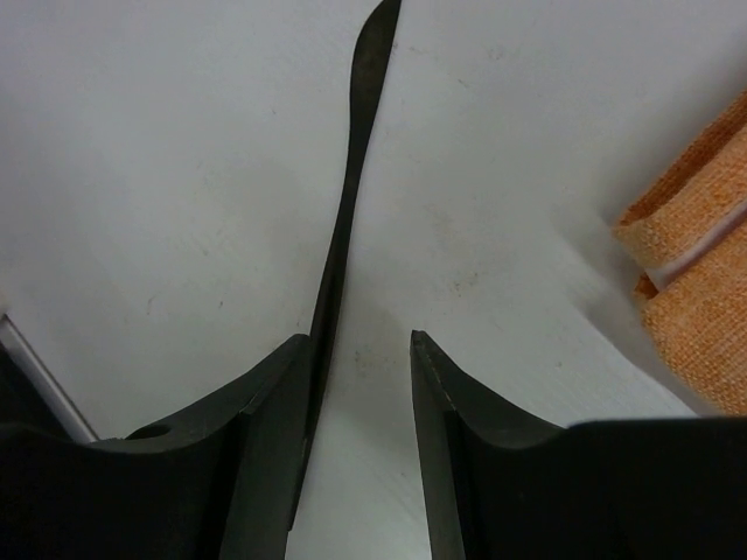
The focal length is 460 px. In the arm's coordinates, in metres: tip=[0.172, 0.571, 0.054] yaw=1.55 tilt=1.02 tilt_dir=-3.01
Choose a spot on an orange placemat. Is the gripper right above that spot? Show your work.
Orange placemat: pixel (700, 281)
Where the gripper would land: (376, 342)
Gap right in the picture ~ 0.098 m
Gap up in the picture ~ 0.015 m
Picture right, in the arm's axes = (cos(yaw), sin(yaw)) = (cos(1.55), sin(1.55)) = (0.021, 1.000)
Picture up, in the arm's axes = (-sin(yaw), cos(yaw)) = (-1.000, 0.021)
Move = gap right * picture right + gap up * picture up = 0.098 * (0.021, 1.000) + 0.015 * (-1.000, 0.021) = (-0.013, 0.098) m
New position = tip + move = (0.172, 0.571) + (-0.013, 0.098) = (0.159, 0.669) m
Length of the move = sqrt((-0.013)**2 + 0.098**2) = 0.099 m
Lined up (within 0.02 m)? 0.099 >= 0.02, so no
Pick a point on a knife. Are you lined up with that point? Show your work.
Knife: pixel (351, 175)
Where the gripper would land: (376, 342)
Gap right in the picture ~ -0.007 m
Gap up in the picture ~ 0.063 m
Picture right, in the arm's axes = (cos(yaw), sin(yaw)) = (cos(1.55), sin(1.55)) = (0.021, 1.000)
Picture up, in the arm's axes = (-sin(yaw), cos(yaw)) = (-1.000, 0.021)
Move = gap right * picture right + gap up * picture up = -0.007 * (0.021, 1.000) + 0.063 * (-1.000, 0.021) = (-0.063, -0.006) m
New position = tip + move = (0.172, 0.571) + (-0.063, -0.006) = (0.109, 0.565) m
Length of the move = sqrt((-0.063)**2 + (-0.006)**2) = 0.063 m
Lined up (within 0.02 m)? 0.063 >= 0.02, so no
